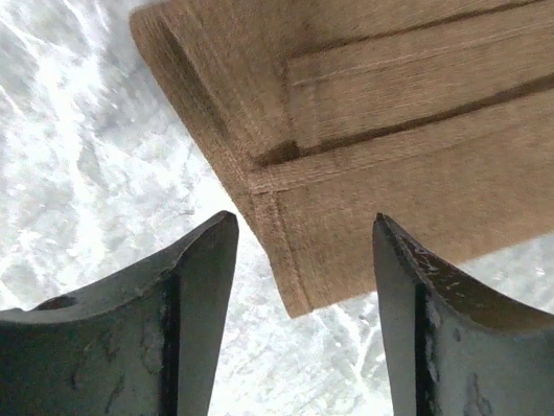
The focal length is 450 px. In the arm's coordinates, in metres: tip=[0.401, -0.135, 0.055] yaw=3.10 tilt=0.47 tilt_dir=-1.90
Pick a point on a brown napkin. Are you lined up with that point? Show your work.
Brown napkin: pixel (481, 75)
Going straight down, the gripper lands at: (296, 186)
Gap right in the picture ≈ 0.068 m
Gap up in the picture ≈ 0.040 m
Picture right, in the arm's axes = (cos(yaw), sin(yaw)) = (cos(3.10), sin(3.10)) = (-0.999, 0.042)
Picture up, in the arm's axes = (-sin(yaw), cos(yaw)) = (-0.042, -0.999)
Move = gap right * picture right + gap up * picture up = 0.068 * (-0.999, 0.042) + 0.040 * (-0.042, -0.999) = (-0.070, -0.037) m
Goal = tip + move = (0.401, -0.135) + (-0.070, -0.037) = (0.331, -0.172) m
Length of the move = sqrt((-0.070)^2 + (-0.037)^2) = 0.079 m
Lined up (within 0.02 m)? 0.079 >= 0.02, so no
